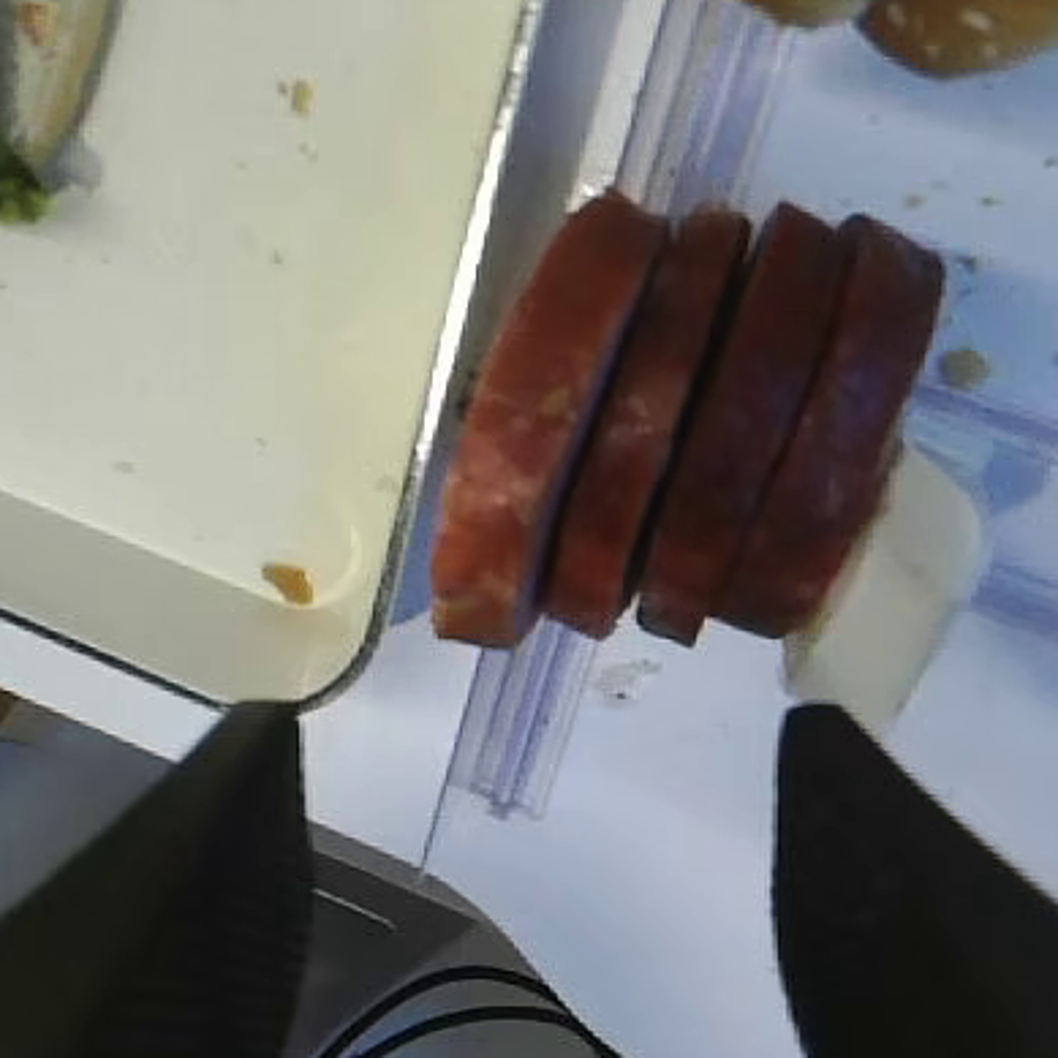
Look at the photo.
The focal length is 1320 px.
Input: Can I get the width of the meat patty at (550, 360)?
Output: roughly 14 mm
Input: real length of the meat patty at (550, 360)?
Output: roughly 61 mm
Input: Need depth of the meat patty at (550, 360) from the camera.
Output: roughly 156 mm
